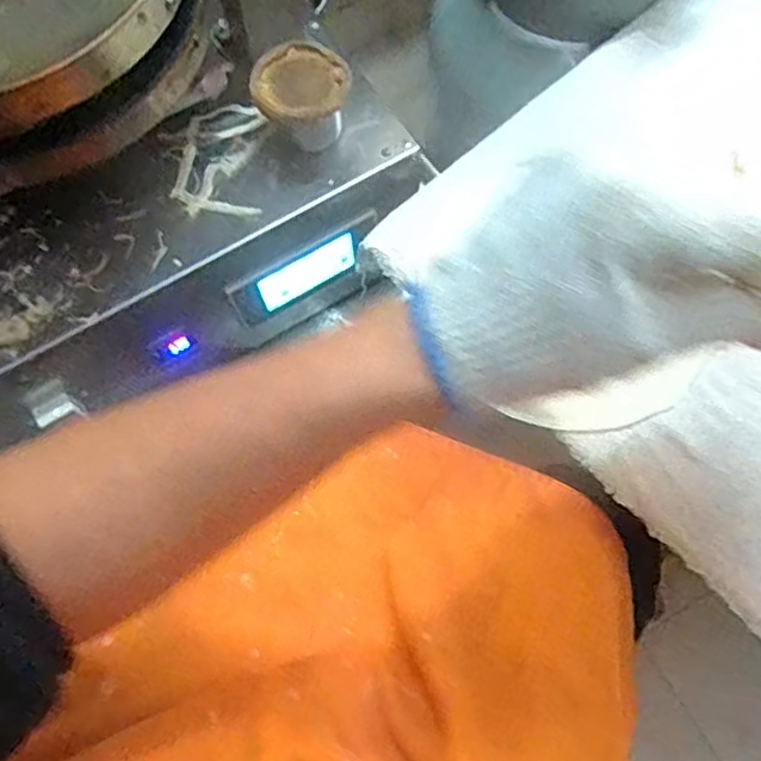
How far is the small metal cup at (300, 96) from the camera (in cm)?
64.9
